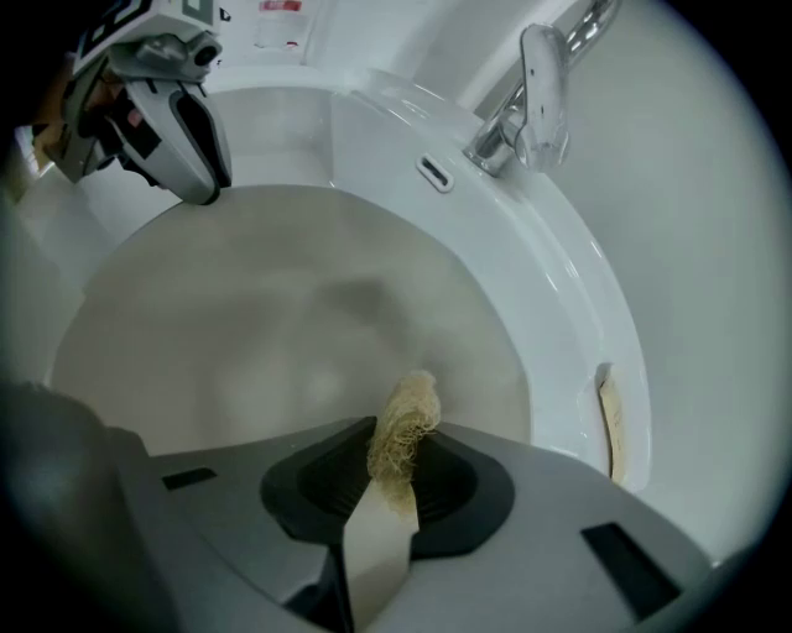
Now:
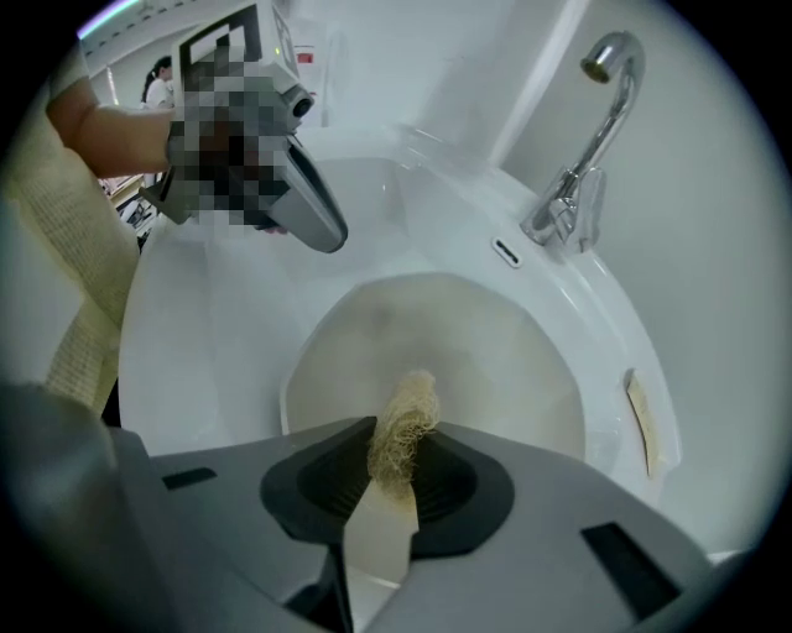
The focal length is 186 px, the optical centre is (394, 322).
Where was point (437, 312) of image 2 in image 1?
[326, 248]
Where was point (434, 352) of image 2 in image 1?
[323, 306]
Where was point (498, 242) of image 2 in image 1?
[424, 161]
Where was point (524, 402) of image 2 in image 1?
[443, 391]
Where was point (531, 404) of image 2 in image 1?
[453, 397]
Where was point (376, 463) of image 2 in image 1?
on the gripper
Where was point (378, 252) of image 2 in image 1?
[292, 188]
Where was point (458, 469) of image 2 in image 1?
on the gripper
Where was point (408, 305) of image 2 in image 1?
[280, 233]
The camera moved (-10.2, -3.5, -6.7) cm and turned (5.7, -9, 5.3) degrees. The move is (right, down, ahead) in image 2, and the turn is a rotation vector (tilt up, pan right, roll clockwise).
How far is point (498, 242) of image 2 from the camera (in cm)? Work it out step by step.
In image 1: (424, 161)
Lens distortion: too large to triangulate
Depth by eye ≈ 23.0 cm
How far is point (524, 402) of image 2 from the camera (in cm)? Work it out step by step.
In image 1: (443, 391)
Lens distortion: too large to triangulate
Depth by eye ≈ 21.7 cm
